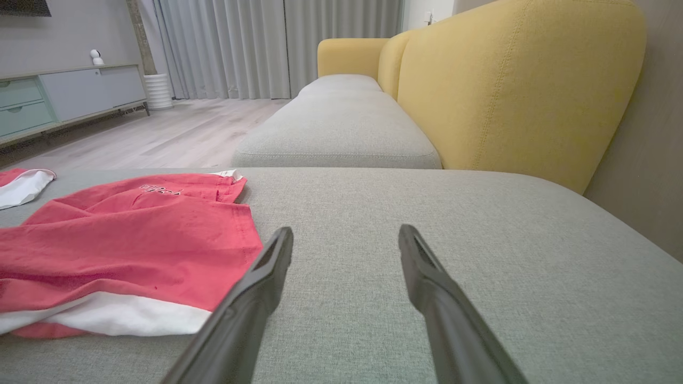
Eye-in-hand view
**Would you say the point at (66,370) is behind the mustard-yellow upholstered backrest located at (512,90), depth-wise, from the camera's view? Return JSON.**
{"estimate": false}

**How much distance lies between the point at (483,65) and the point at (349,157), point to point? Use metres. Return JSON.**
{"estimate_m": 0.344}

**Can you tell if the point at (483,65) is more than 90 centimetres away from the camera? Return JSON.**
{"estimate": false}

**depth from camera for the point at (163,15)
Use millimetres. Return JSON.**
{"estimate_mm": 3184}

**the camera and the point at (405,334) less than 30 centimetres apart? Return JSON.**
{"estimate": true}

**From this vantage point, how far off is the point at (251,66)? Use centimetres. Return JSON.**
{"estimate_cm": 353.3}

